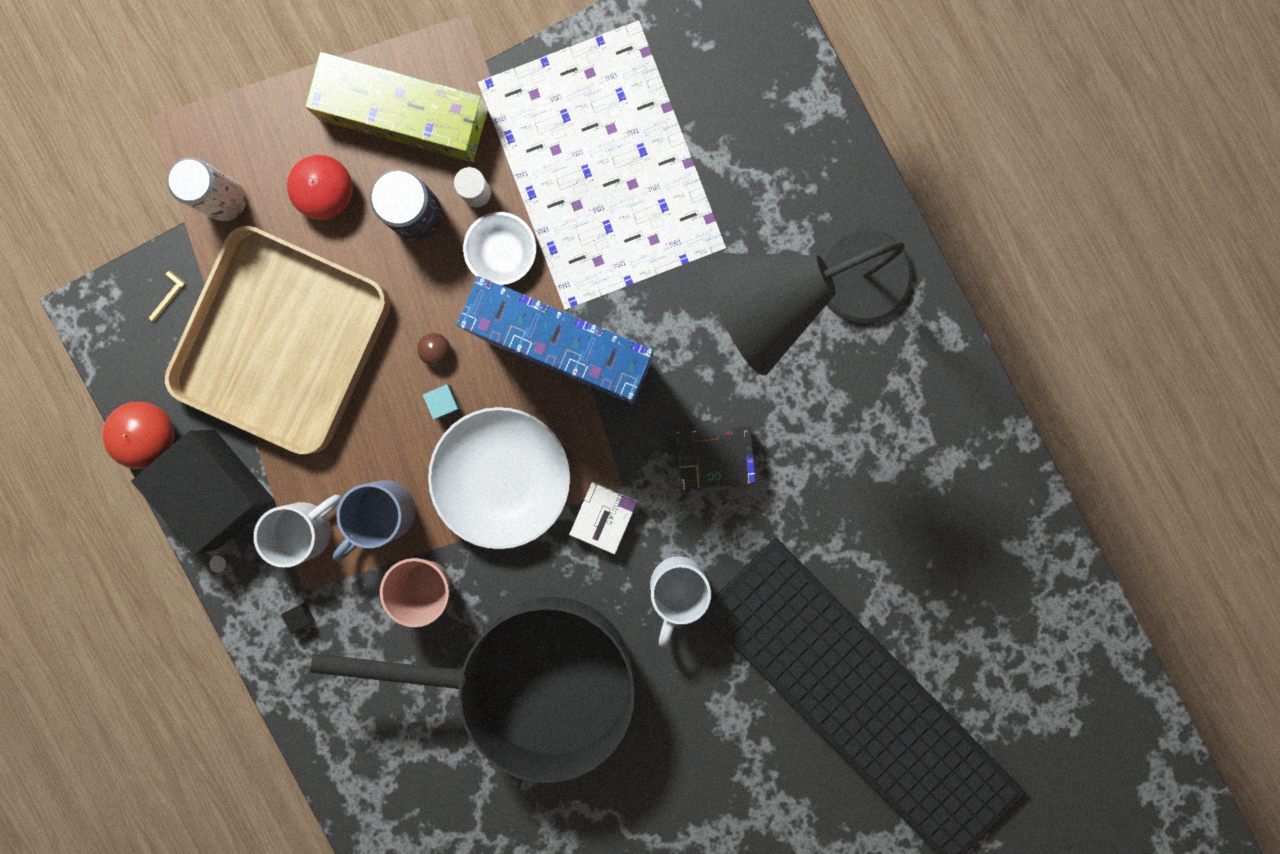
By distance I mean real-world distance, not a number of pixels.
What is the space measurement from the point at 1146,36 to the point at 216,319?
1.60m

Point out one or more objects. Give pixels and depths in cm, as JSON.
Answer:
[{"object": "box", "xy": [555, 339], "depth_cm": 138.9}, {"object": "can", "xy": [405, 204], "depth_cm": 153.6}]

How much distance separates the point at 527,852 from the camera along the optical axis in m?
1.66

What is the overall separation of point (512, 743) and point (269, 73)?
1.27m

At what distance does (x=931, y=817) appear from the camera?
64.76 inches

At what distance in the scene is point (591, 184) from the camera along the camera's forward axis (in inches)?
65.26

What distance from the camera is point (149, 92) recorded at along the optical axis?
2298mm

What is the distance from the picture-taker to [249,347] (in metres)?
1.66

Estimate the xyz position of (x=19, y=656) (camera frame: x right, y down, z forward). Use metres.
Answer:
(-1.050, 0.388, 2.299)

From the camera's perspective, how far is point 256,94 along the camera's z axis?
65.27 inches

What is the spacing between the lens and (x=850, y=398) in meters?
1.66

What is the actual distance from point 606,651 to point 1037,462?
0.57 meters

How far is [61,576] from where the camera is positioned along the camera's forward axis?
229.9 centimetres

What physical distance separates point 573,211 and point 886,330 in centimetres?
40.8

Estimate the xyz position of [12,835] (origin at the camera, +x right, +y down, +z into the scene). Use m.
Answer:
(-1.062, 0.691, 2.299)

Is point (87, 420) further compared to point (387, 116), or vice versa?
point (87, 420)

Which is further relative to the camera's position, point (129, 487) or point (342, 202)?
point (129, 487)
